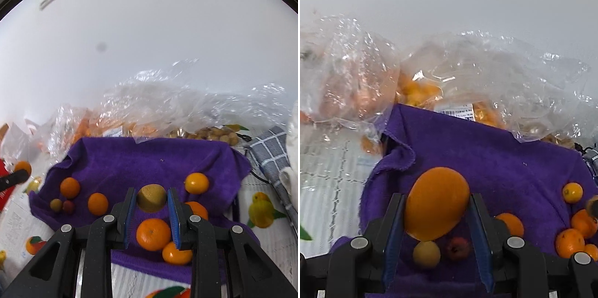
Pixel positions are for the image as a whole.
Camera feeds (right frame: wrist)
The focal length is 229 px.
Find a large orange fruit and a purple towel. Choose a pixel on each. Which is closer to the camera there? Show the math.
Large orange fruit: at (436, 202), depth ≈ 10.8 cm
Purple towel: at (499, 159), depth ≈ 31.4 cm
Compare the depths: 10.8 < 31.4
Closer: large orange fruit
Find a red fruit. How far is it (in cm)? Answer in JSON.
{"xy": [457, 248], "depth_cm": 18.5}
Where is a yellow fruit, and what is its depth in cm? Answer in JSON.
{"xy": [426, 253], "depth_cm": 17.0}
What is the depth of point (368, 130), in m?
0.235
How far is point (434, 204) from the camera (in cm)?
10.8
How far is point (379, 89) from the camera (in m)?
0.258
